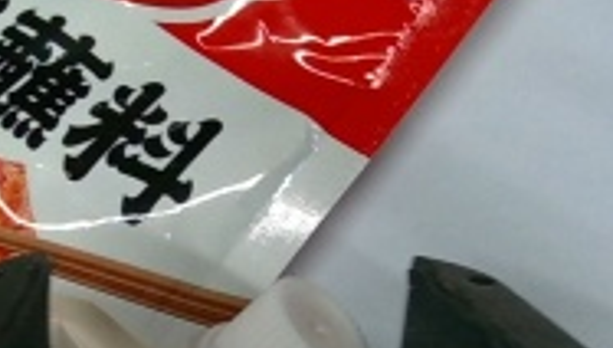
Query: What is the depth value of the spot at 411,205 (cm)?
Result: 14.2 cm.
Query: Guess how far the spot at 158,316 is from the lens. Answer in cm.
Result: 12.4 cm.
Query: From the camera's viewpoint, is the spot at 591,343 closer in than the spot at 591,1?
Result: Yes.
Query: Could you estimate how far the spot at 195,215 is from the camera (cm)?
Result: 13.0 cm.
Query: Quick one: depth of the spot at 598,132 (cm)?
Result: 14.9 cm.
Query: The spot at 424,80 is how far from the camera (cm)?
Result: 14.6 cm.
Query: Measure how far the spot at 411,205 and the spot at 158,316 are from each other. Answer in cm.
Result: 5.3 cm.
